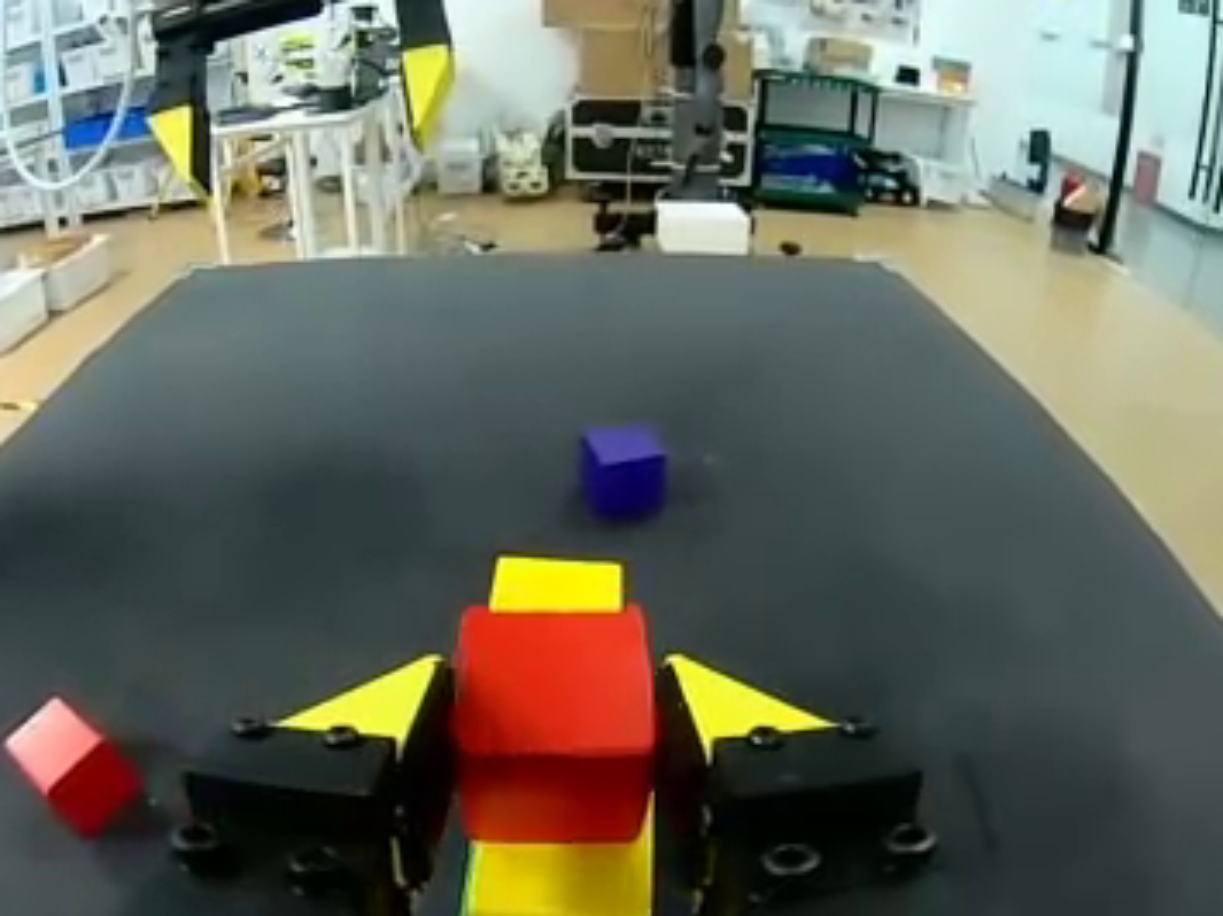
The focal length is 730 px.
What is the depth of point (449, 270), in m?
0.603
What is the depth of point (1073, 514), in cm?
31.9
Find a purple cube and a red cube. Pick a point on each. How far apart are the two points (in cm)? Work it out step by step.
Purple cube: at (621, 459), depth ≈ 31.7 cm
Red cube: at (552, 704), depth ≈ 9.7 cm
Gap in the image plane ≈ 2.8 cm
Depth gap = 31.7 - 9.7 = 22.0 cm
Straight-line distance = sqrt(gap in the image plane^2 + depth gap^2) = sqrt(2.8^2 + 22.0^2) = 22.2 cm
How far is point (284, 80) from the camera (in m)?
1.945
